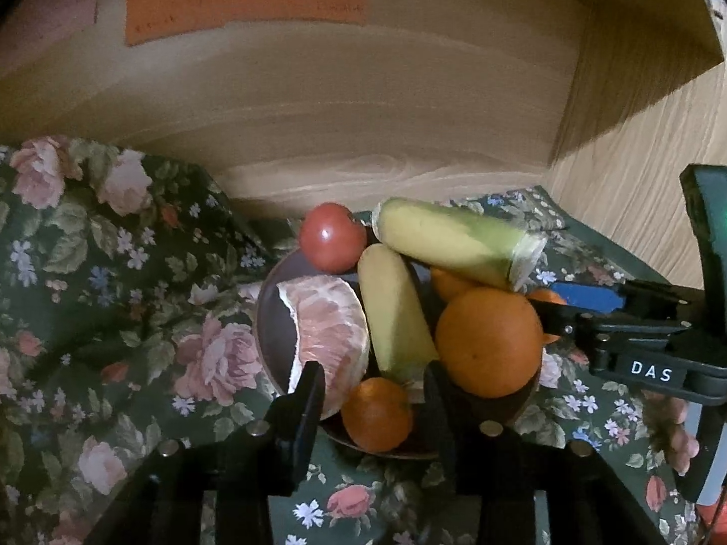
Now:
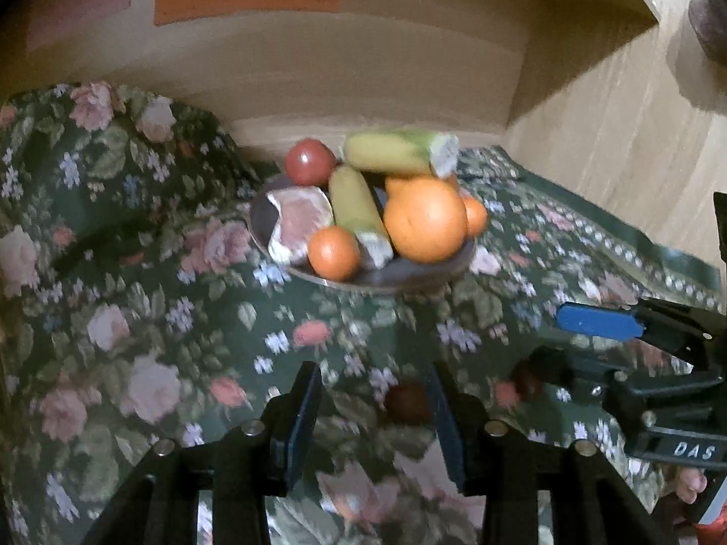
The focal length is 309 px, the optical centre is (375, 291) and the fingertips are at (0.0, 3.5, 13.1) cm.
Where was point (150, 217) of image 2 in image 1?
[131, 314]
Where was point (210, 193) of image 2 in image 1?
[206, 270]
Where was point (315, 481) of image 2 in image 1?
out of view
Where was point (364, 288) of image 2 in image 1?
[414, 455]
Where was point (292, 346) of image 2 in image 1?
[327, 518]
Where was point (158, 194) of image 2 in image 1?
[137, 287]
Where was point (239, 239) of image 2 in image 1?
[245, 351]
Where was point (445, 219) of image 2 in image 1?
[519, 351]
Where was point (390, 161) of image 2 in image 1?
[448, 258]
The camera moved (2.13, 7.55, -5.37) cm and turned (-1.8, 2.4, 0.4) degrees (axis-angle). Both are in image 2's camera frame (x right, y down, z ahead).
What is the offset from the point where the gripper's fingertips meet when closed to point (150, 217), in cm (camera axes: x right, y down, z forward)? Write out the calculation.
Match in image 1: (131, 314)
Lens distortion: too large to triangulate
Estimated depth ≈ 20.8 cm
Right of the camera ≈ -19.3 cm
Down from the camera ≈ -6.4 cm
From the fingertips = (right, down, depth) − fingertips = (-19.3, -6.4, 20.8) − (0.0, 3.5, 13.1) = (-19.3, -9.9, 7.7) cm
Would closing now pinch that exact spot? no
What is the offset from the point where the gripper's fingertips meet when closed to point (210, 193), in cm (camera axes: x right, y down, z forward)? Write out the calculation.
Match in image 1: (206, 270)
Lens distortion: too large to triangulate
Estimated depth ≈ 26.7 cm
Right of the camera ≈ -16.6 cm
Down from the camera ≈ -9.7 cm
From the fingertips = (right, down, depth) − fingertips = (-16.6, -9.7, 26.7) − (0.0, 3.5, 13.1) = (-16.6, -13.2, 13.6) cm
Would closing now pinch that exact spot? no
